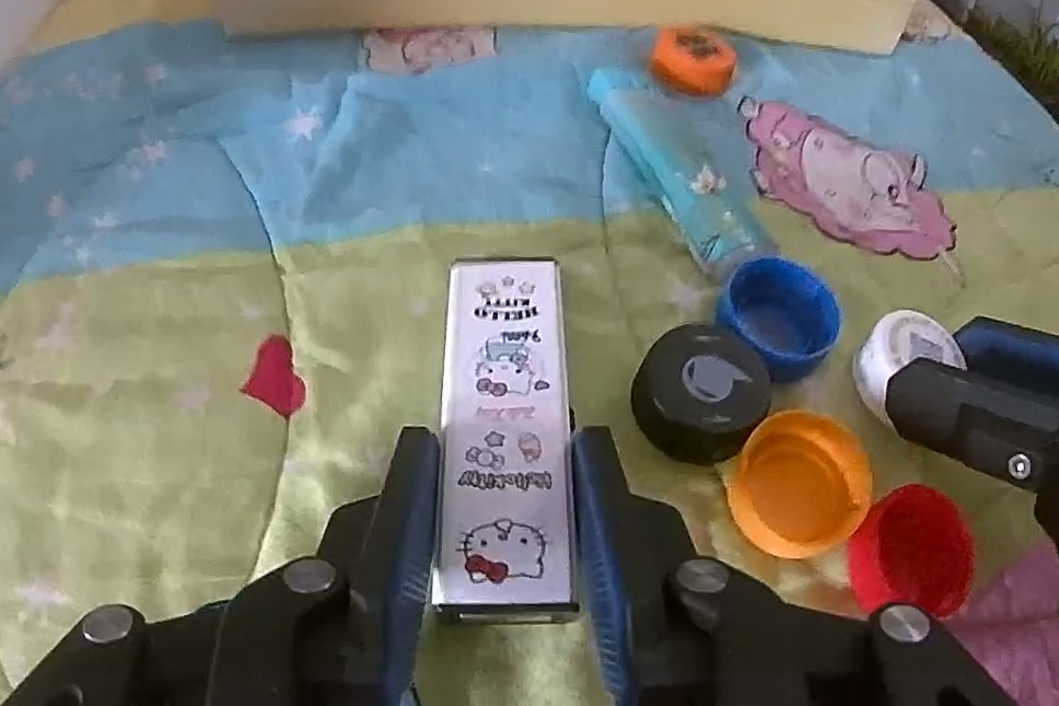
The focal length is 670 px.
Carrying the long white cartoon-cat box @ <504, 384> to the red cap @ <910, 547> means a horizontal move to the right in the frame.
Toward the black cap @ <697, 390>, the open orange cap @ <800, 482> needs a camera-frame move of 2.3 centimeters left, 2.0 centimeters up and 0.6 centimeters forward.
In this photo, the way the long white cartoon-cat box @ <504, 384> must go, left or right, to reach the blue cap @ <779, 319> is right.
